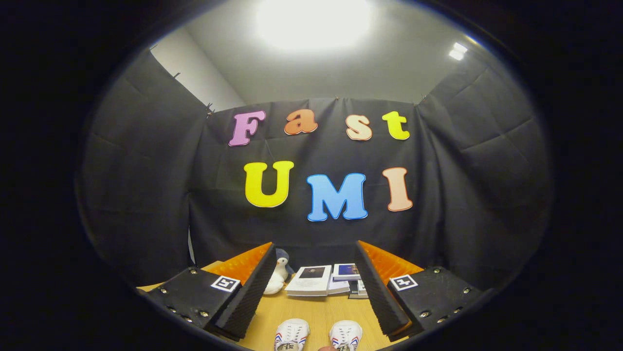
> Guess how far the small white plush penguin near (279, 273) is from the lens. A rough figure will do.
about 59 centimetres
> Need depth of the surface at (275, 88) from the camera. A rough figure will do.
about 208 centimetres
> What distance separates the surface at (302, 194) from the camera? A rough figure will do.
about 94 centimetres
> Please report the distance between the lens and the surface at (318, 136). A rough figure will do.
about 104 centimetres
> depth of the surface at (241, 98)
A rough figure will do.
about 222 centimetres
